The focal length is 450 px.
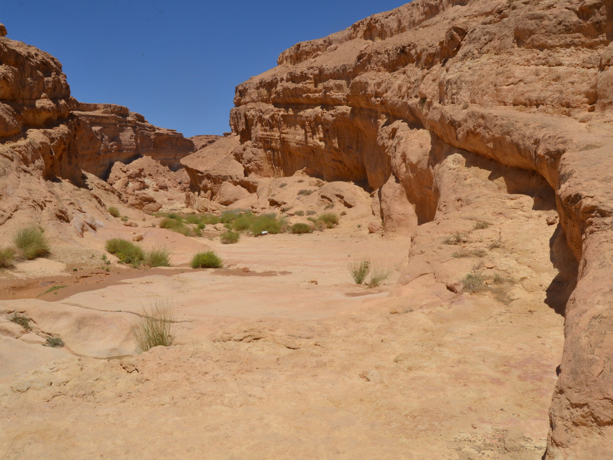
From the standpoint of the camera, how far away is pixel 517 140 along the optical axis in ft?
24.6

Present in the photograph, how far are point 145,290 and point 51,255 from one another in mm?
4510

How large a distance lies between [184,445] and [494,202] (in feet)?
20.9

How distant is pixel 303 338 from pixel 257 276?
4626 millimetres

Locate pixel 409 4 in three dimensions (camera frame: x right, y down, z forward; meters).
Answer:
(4.82, -10.55, 21.29)

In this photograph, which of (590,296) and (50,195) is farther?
(50,195)

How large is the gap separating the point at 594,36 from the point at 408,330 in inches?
276

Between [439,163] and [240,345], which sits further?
[439,163]

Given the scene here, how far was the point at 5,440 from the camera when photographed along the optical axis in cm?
277

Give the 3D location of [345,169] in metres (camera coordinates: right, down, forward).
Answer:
(2.09, -3.22, 24.10)

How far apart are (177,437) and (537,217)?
5.80 metres

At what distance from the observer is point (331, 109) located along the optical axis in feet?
77.9

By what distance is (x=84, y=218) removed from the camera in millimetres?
13899

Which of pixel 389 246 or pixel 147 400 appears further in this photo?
pixel 389 246

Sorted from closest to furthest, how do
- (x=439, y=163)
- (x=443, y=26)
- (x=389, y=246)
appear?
(x=439, y=163)
(x=389, y=246)
(x=443, y=26)

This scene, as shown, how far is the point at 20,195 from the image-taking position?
11.8 meters

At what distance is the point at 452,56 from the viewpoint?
12.1 metres

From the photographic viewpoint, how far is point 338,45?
25558 millimetres

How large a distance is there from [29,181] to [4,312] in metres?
9.25

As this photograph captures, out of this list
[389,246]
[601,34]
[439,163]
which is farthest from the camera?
[389,246]

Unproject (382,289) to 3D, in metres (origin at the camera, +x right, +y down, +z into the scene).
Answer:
(1.22, 0.96, 7.31)

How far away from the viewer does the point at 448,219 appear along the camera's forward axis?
7.49 meters

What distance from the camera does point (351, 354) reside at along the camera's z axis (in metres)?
4.30
